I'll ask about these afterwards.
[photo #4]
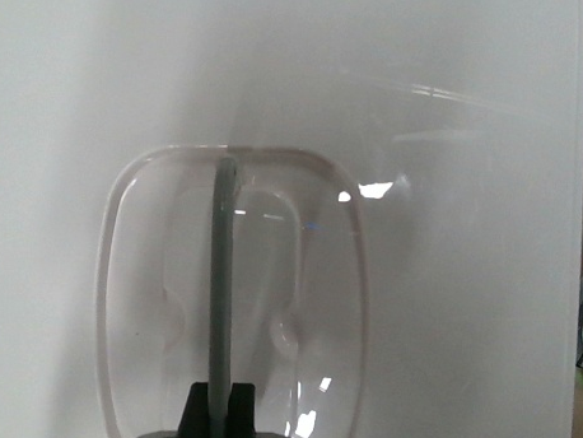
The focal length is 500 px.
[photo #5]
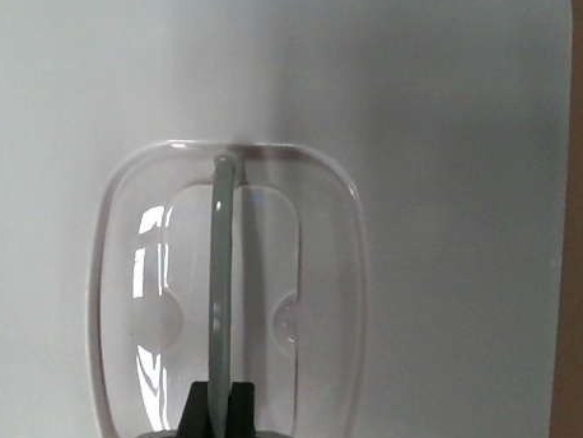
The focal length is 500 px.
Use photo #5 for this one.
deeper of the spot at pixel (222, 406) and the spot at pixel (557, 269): the spot at pixel (557, 269)
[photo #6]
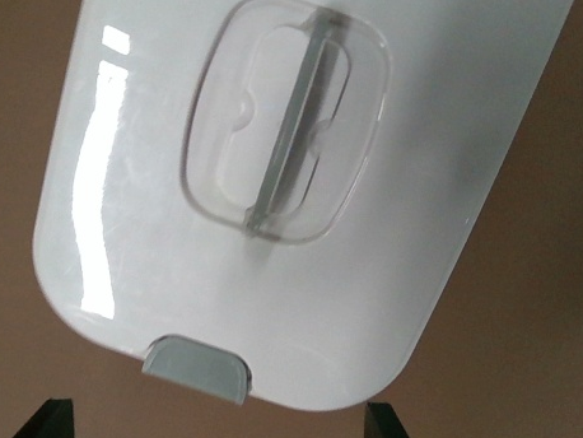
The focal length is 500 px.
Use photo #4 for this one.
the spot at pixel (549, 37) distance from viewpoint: 18 centimeters
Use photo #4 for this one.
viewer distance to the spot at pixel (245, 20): 19 centimeters
